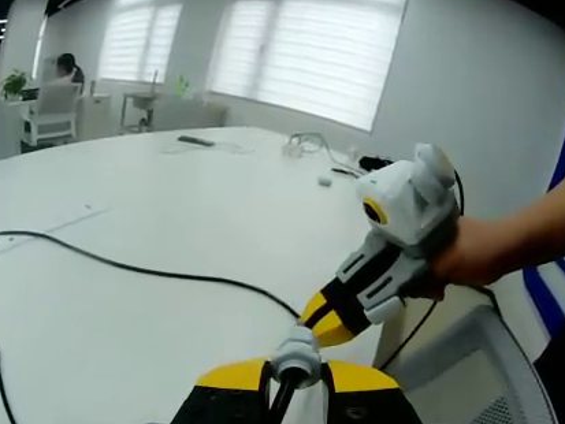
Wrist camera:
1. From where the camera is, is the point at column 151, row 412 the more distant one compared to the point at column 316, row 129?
no
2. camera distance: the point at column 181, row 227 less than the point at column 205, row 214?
yes
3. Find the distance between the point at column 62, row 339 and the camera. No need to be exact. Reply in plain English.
The range from the camera to the point at column 62, row 339 is 244 mm.
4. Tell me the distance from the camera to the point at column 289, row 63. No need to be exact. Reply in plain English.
The point at column 289, row 63 appears at a camera distance of 2457 mm.
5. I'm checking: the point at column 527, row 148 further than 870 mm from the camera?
yes
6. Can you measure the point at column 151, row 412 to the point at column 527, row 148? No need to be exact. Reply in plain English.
The point at column 151, row 412 and the point at column 527, row 148 sit about 2686 mm from each other.
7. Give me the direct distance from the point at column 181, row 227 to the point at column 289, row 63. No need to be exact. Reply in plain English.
The point at column 289, row 63 lies at a distance from the point at column 181, row 227 of about 2390 mm.
